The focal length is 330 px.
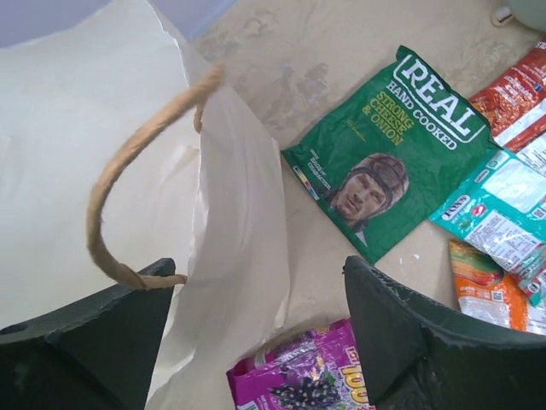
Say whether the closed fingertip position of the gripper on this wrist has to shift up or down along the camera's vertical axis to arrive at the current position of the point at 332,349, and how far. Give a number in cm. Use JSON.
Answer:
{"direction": "down", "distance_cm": 13.8}

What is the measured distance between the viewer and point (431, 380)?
68mm

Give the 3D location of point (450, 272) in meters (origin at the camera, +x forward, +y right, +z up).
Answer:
(0.438, 0.230, -0.086)

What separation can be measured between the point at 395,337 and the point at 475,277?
1.270ft

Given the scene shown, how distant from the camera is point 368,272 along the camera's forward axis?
0.119 meters

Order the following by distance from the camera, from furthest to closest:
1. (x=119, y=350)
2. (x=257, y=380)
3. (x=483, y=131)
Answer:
1. (x=483, y=131)
2. (x=257, y=380)
3. (x=119, y=350)

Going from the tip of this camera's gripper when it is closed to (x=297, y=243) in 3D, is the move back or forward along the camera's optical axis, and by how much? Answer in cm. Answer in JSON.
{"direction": "forward", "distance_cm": 31.2}

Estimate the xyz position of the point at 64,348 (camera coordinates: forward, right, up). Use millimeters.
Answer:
(68, -44, -29)

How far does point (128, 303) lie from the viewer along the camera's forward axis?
98 mm

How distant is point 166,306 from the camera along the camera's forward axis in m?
0.134

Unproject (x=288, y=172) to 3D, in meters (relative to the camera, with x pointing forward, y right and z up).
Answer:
(0.479, 0.017, 0.051)

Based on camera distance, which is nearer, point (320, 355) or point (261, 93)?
point (320, 355)

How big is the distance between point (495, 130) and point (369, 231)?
0.222 meters

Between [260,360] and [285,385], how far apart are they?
40 millimetres

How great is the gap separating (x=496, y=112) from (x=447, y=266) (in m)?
0.221

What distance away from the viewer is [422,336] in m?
0.071

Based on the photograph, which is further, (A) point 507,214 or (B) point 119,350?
(A) point 507,214

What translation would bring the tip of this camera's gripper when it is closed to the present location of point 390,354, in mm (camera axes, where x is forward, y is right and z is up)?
(-57, 39, -16)

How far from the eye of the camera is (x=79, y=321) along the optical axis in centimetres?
7.8

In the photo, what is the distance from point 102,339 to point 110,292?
2.0cm

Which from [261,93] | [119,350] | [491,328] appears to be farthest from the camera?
[261,93]

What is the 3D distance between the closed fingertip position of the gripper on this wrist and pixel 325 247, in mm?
319

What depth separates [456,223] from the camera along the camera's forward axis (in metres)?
0.425

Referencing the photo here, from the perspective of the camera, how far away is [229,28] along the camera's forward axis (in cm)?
52.8

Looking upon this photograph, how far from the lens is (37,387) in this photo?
0.061m

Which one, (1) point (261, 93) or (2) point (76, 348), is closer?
(2) point (76, 348)

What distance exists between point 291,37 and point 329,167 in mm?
222
